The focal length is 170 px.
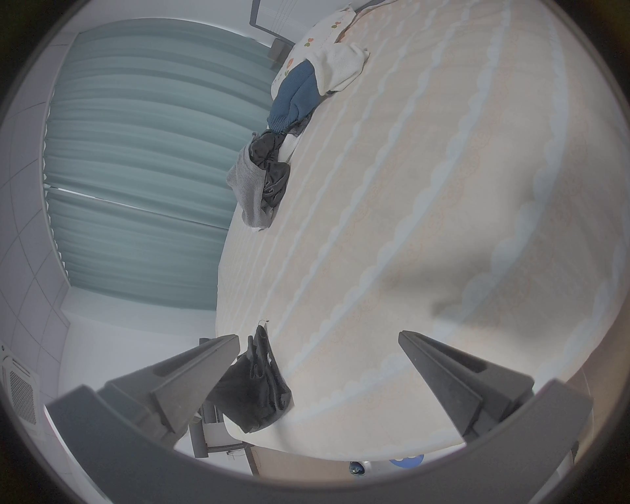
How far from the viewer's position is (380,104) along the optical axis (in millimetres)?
175

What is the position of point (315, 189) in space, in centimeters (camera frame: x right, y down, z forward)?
(0.0, -10.5, 27.3)

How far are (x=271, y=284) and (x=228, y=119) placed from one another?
1.444m

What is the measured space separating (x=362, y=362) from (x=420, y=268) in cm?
10.3

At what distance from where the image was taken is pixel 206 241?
5.413ft

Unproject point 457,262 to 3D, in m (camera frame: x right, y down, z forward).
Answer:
(0.100, 0.007, 0.098)

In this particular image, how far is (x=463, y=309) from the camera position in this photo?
8.9 cm

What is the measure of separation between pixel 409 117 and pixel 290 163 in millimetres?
321

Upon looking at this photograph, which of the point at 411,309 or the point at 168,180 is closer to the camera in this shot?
the point at 411,309

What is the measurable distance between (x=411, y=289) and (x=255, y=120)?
1.593 meters

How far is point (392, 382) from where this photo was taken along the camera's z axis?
0.114 m

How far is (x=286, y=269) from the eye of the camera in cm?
30.5

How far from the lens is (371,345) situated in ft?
0.460

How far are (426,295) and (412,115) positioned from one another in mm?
183

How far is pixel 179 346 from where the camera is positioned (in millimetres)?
1858

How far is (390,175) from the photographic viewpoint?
0.512 feet

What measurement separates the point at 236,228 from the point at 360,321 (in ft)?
3.248

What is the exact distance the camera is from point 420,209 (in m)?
0.127

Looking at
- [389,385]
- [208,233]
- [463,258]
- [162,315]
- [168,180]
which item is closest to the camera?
[463,258]

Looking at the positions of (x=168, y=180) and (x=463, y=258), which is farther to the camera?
(x=168, y=180)

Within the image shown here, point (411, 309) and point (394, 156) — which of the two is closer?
point (411, 309)

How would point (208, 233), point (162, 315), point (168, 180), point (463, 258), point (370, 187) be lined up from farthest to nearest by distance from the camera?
1. point (162, 315)
2. point (208, 233)
3. point (168, 180)
4. point (370, 187)
5. point (463, 258)

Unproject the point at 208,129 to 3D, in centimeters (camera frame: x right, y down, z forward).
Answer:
(-85.1, -97.6, 103.0)
